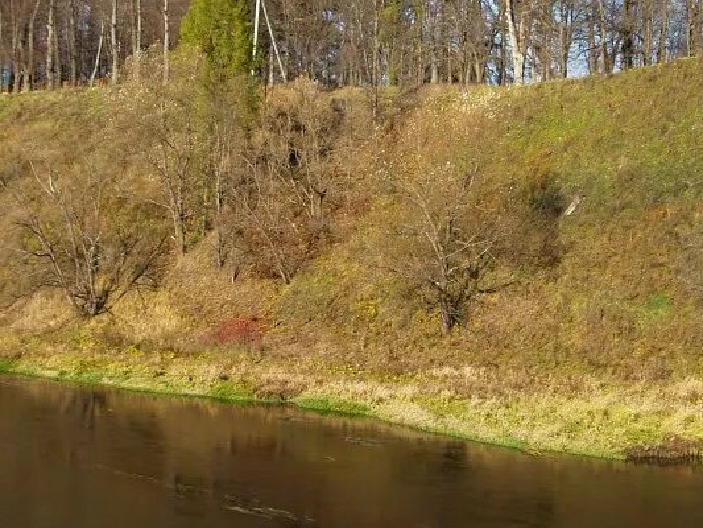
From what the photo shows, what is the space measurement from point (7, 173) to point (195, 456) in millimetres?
33902

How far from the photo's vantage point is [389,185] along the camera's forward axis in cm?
5173

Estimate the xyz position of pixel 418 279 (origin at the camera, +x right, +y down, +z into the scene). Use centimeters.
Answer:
(235, 50, 4377)

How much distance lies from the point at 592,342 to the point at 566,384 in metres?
3.31

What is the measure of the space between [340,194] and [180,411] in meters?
17.6

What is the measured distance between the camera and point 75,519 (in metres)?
24.6

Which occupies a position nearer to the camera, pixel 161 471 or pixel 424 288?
pixel 161 471

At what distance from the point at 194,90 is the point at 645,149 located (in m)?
19.0

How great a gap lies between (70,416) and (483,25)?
4191 centimetres

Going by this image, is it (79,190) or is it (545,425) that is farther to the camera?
(79,190)

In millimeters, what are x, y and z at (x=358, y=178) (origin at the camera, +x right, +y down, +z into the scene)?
(276, -3688, 53172)

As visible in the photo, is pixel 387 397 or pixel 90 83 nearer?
pixel 387 397

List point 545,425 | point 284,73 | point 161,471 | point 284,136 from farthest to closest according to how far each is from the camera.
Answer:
1. point 284,73
2. point 284,136
3. point 545,425
4. point 161,471

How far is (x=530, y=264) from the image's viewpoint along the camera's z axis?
45.2 m

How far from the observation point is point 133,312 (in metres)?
48.0

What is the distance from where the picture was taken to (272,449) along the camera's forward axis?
3201 cm

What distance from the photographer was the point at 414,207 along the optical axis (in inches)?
1794

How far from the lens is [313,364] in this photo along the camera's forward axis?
4145cm

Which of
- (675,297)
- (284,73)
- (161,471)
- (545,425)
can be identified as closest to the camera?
(161,471)

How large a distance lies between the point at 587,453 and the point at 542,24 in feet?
129

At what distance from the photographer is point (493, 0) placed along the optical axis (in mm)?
69936

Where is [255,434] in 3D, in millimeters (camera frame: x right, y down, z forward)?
(-2626, 4600, 33839)

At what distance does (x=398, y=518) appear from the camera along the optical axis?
26.0 meters
